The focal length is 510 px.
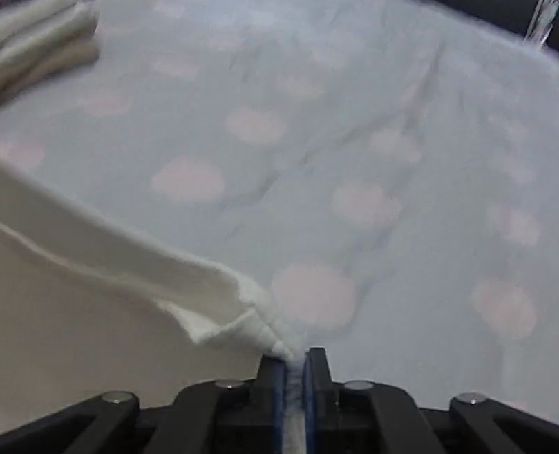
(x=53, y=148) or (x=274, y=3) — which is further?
(x=274, y=3)

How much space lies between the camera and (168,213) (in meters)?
0.471

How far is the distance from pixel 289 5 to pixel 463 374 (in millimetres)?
936

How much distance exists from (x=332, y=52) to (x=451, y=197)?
419mm

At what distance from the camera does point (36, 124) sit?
0.543 m

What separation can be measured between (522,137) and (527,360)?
494mm

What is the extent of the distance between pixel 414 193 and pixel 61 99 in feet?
1.459

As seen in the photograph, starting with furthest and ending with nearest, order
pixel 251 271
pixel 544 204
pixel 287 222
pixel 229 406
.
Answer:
pixel 544 204 → pixel 287 222 → pixel 251 271 → pixel 229 406

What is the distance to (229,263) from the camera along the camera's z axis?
1.443 feet

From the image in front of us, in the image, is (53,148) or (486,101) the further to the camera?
(486,101)

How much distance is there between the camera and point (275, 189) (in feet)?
1.754

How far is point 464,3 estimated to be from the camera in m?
2.172

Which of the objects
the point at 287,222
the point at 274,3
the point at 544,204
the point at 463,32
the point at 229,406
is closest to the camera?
the point at 229,406

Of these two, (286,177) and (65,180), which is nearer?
(65,180)

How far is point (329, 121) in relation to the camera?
677 millimetres

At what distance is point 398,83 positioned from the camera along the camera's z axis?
2.733ft

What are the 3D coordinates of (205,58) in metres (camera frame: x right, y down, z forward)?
(-0.114, -0.258, 0.762)

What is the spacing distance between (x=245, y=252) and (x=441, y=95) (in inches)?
21.51

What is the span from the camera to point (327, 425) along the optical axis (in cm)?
9.0

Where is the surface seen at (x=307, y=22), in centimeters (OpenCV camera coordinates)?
(5.4, -41.6, 99.9)

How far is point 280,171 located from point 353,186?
8.2 centimetres

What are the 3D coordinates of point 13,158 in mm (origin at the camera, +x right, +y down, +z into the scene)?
(-278, -72, 489)

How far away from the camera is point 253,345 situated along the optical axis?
129 millimetres
